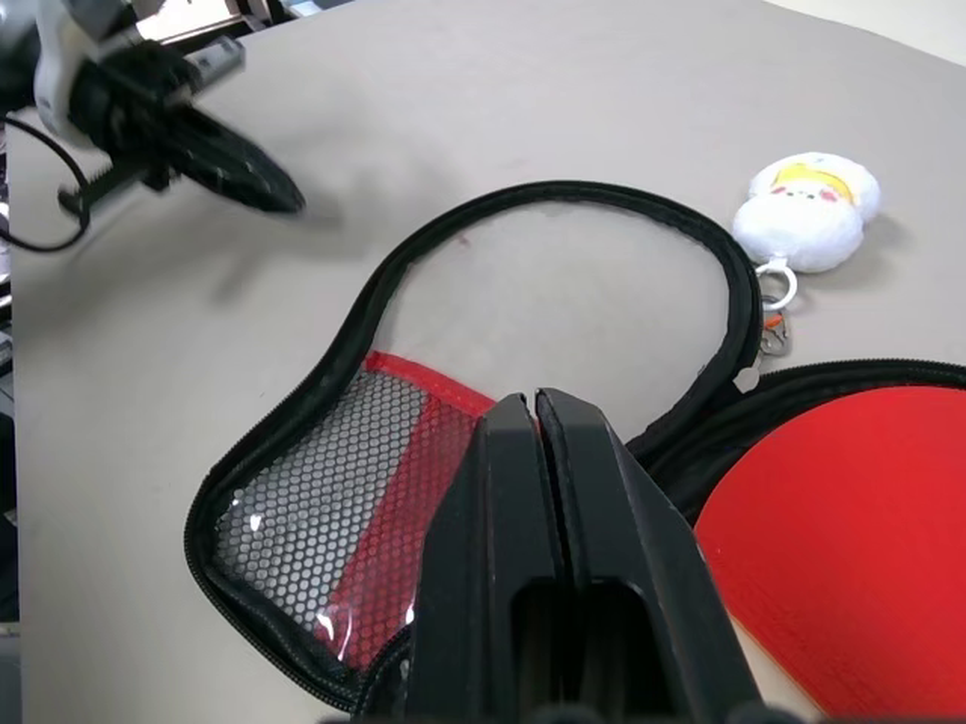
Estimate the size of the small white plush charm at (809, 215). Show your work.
Actual span ≈ 5.5 cm
Edges: (750, 188), (861, 240)
Span in pixels = √((861 - 750)² + (240 - 188)²) = 123 px
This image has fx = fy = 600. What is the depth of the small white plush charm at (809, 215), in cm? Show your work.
Distance from the camera = focal length · actual span / span in pixels = 600 · 5.5 / 123 = 26.8 cm
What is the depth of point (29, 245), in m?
0.325
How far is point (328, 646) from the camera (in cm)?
19.3
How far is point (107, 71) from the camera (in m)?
0.264
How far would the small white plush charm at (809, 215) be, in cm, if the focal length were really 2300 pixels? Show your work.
Distance from the camera = focal length · actual span / span in pixels = 2300 · 5.5 / 123 = 102.8 cm
